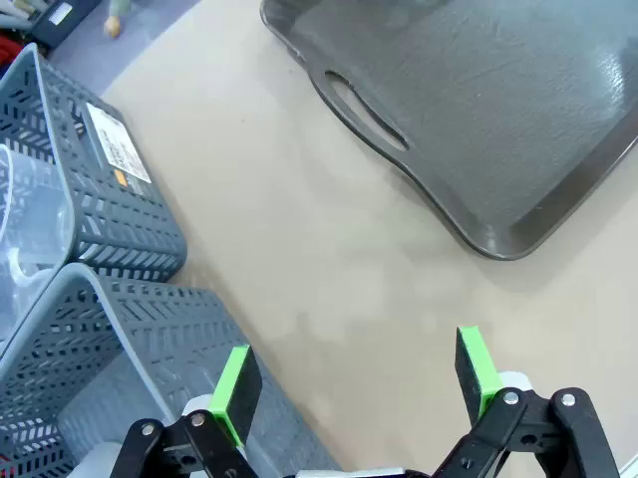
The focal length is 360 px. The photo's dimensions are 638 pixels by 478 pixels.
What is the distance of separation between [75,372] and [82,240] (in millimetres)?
172

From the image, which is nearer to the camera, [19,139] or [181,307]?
[181,307]

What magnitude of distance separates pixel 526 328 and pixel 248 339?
0.201m

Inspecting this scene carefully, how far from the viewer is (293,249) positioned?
0.260 meters

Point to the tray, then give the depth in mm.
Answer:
[479, 109], 233 mm

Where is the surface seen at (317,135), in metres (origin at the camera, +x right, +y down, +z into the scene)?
(-0.003, -0.082, 0.264)

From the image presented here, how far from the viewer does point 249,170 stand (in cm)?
27.4

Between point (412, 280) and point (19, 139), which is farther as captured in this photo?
point (19, 139)

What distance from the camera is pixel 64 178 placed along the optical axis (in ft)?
0.523

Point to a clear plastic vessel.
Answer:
(24,230)

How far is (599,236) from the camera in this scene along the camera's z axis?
20.8 centimetres

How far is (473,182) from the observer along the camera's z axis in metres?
0.231

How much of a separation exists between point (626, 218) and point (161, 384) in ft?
1.040

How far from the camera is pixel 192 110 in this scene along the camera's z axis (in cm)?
29.5

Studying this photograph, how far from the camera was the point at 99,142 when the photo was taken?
8.99 inches

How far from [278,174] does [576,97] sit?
0.245 meters

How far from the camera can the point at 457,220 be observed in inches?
8.20

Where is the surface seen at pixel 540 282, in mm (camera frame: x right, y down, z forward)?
(151, 26, 217)

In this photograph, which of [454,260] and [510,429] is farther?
[454,260]
